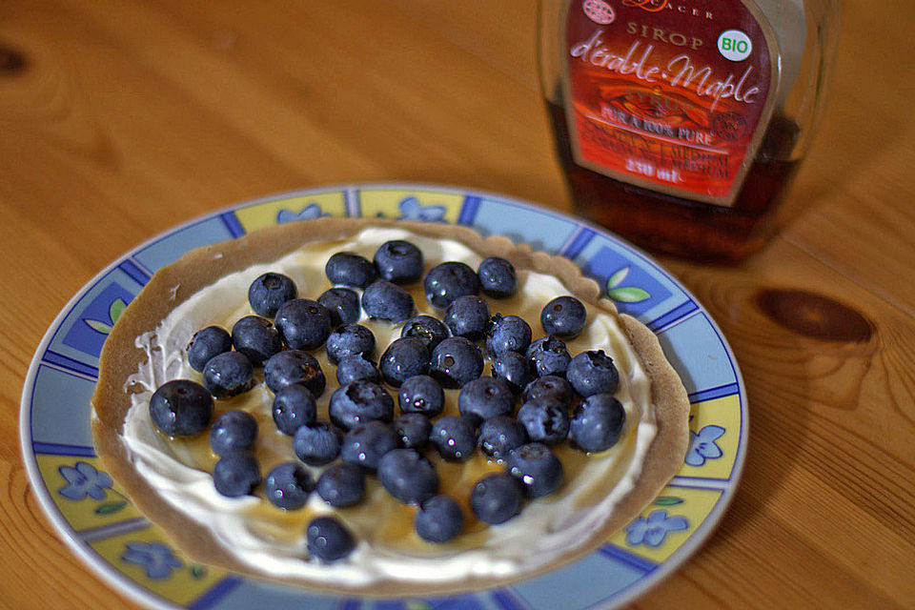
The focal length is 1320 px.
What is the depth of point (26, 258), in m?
0.386
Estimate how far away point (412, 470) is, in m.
0.300
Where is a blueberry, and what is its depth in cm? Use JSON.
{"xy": [360, 404], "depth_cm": 31.5}
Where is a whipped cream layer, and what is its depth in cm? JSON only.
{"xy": [378, 510], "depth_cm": 30.5}
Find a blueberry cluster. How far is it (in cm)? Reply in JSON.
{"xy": [413, 381], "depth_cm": 32.2}
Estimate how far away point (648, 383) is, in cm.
33.5
